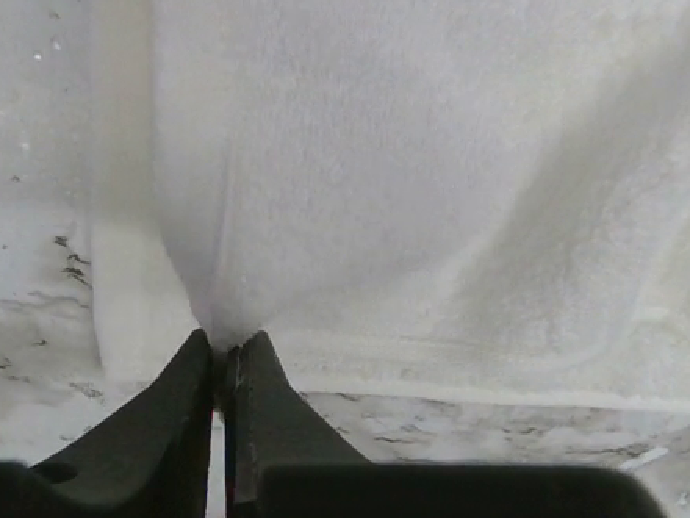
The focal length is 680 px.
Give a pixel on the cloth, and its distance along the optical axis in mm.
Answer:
(528, 110), 182 mm

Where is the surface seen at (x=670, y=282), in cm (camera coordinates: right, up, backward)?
(9.7, -0.7, -21.7)

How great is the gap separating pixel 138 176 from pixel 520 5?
104mm

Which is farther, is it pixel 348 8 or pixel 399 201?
pixel 399 201

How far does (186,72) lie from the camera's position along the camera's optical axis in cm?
16.1

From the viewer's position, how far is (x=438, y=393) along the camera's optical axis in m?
0.227

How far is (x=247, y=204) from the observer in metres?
0.178

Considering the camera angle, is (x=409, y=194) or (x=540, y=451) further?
(x=540, y=451)

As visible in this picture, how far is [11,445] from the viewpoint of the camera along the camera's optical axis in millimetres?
207

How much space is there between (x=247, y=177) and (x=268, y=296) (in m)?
0.037

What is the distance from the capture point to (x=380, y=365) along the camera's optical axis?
0.712ft

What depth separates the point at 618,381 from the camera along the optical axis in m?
0.237

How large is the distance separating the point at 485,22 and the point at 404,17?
0.067 ft

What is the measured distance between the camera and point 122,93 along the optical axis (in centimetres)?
16.2

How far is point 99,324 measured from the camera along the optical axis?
0.192 m

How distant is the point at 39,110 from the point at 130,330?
69 millimetres

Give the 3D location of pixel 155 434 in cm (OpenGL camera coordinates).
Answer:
(-2.4, -2.2, -8.5)

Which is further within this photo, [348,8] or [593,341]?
[593,341]
